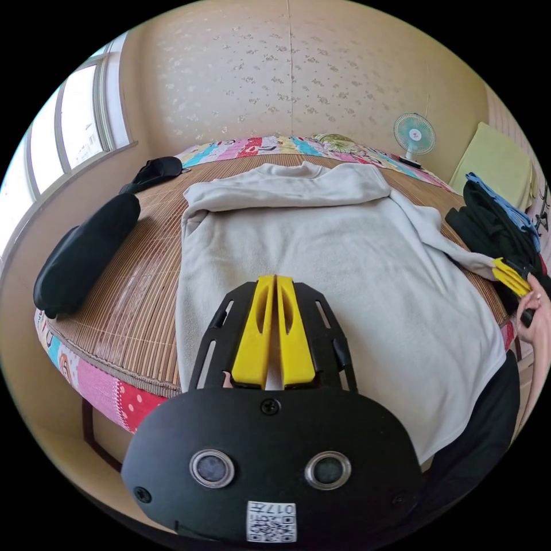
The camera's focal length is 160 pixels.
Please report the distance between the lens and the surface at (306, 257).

~228 mm

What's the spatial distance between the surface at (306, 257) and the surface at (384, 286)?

~117 mm

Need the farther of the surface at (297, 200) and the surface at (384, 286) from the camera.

The surface at (297, 200)

